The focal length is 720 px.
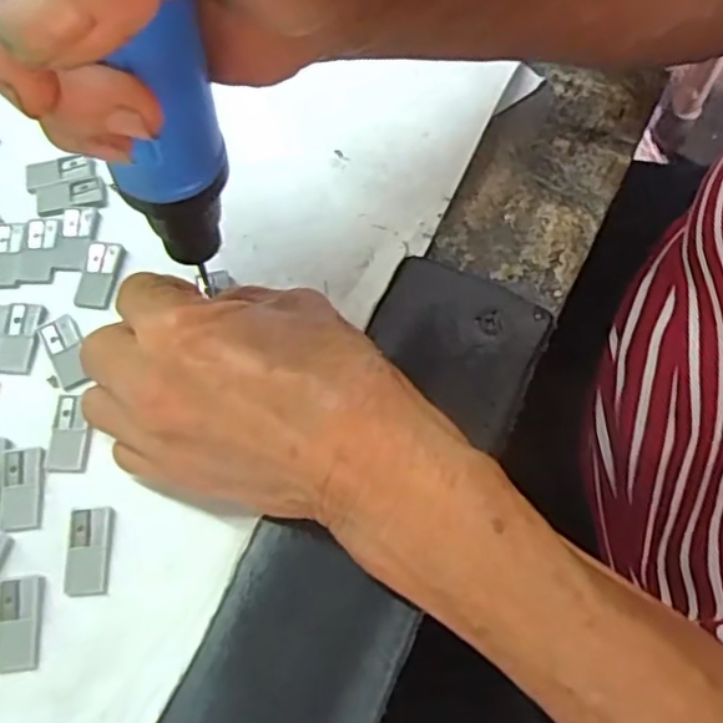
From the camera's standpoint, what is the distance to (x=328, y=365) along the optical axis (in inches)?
7.71

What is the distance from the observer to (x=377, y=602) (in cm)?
21.9

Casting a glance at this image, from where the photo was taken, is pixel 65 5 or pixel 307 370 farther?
pixel 307 370

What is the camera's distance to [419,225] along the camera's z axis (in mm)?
285

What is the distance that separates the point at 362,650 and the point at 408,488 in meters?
0.058

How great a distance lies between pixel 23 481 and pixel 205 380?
0.329 feet

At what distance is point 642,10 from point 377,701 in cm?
24.0

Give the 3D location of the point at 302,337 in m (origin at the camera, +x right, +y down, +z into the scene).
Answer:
(-0.017, -0.007, 0.201)

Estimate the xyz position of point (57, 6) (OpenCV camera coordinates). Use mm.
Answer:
(-53, -62, 124)

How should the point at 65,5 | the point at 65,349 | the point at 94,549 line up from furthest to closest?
1. the point at 65,349
2. the point at 94,549
3. the point at 65,5

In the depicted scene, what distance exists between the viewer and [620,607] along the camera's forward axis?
186 millimetres

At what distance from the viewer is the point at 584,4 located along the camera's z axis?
0.235 metres

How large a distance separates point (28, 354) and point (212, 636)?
0.425ft

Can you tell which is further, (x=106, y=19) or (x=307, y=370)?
(x=307, y=370)

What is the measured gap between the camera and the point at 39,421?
258 millimetres

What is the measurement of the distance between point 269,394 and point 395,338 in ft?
0.250

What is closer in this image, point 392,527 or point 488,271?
point 392,527

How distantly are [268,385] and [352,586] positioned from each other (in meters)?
0.073

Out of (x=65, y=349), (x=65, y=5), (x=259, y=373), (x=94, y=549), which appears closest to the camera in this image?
(x=65, y=5)

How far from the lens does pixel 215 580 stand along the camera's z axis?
226mm

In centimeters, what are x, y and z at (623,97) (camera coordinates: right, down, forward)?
(11.5, -11.6, 31.4)

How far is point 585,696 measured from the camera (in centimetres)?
18.8

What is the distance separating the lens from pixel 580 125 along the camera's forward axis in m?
0.309
